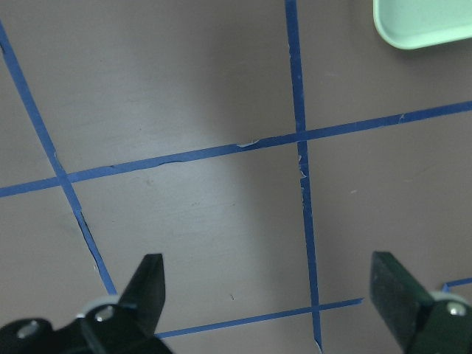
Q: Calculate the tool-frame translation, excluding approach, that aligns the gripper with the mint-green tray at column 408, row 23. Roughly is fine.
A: Right by 13 cm, up by 14 cm.
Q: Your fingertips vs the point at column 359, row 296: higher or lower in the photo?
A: Higher.
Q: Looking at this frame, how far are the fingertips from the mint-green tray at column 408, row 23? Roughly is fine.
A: 26 cm.
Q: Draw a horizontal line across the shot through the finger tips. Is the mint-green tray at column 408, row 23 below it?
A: No.
